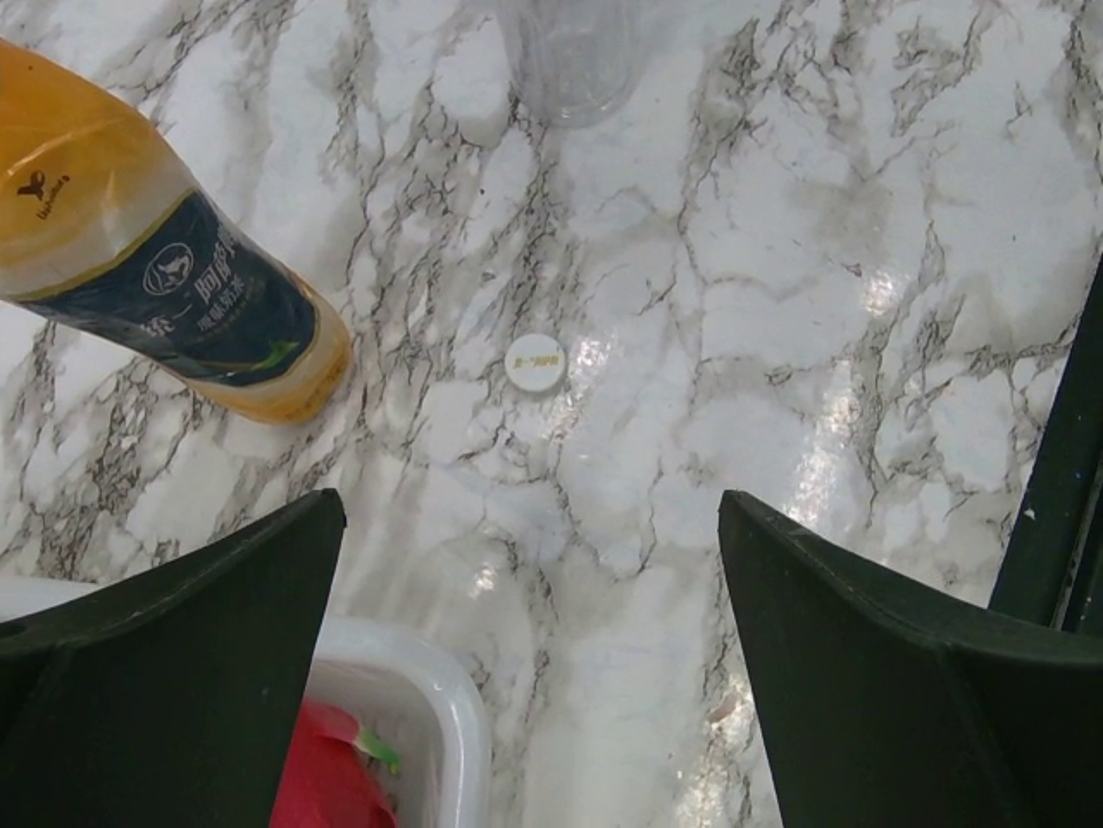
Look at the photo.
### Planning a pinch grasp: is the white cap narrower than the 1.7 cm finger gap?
no

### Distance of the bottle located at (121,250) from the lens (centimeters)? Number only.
17.5

